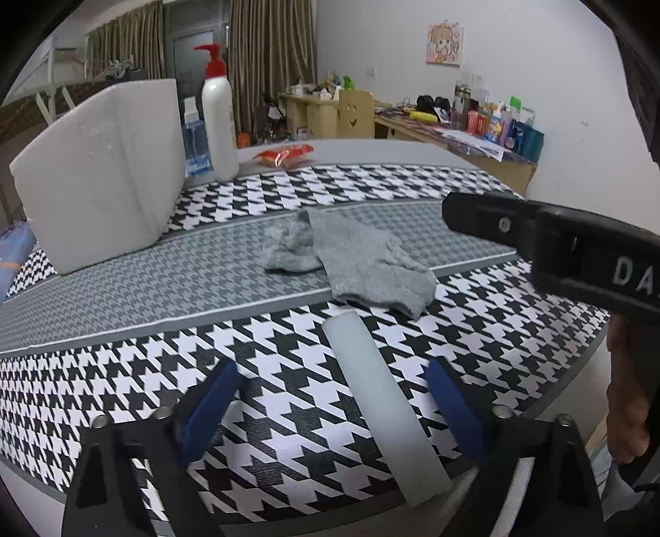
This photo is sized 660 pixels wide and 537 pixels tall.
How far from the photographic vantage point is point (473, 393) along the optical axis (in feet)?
0.255

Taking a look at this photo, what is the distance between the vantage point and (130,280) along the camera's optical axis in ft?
0.553

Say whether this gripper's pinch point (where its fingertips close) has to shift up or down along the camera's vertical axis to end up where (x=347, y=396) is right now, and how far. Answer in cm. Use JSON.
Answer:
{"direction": "down", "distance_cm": 2.0}

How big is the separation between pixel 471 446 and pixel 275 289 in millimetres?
143

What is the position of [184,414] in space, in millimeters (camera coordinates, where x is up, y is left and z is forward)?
(-42, 49, 66)

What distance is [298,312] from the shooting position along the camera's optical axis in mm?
155

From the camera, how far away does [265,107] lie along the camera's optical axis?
244.2cm

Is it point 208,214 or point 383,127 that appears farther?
point 383,127

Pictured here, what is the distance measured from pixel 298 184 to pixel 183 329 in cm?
21.9

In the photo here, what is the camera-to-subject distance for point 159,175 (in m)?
0.199

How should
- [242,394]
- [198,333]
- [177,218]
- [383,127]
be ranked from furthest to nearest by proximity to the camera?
[383,127], [177,218], [198,333], [242,394]

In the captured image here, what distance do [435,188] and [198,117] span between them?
0.356m

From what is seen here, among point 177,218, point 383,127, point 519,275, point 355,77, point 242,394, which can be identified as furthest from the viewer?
point 355,77

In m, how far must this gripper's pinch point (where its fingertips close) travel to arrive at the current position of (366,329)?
0.024

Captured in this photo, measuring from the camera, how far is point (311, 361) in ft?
0.434

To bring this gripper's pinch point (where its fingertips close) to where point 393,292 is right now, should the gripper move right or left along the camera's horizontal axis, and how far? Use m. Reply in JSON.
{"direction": "right", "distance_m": 0.038}

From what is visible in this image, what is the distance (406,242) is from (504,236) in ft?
0.455

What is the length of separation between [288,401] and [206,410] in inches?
1.88

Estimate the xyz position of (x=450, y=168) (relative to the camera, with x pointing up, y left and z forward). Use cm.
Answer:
(21.1, -21.0, 38.1)

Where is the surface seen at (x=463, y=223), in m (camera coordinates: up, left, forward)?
(0.026, -0.054, 0.093)

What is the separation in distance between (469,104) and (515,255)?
106.6 cm

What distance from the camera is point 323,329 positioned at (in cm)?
14.0

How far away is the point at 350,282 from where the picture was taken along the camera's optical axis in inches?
5.94

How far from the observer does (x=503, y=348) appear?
0.450ft

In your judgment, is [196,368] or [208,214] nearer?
[196,368]

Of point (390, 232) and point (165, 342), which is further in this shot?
point (390, 232)

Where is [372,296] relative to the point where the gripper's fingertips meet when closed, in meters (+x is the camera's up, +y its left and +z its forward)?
(0.029, -0.025, 0.024)
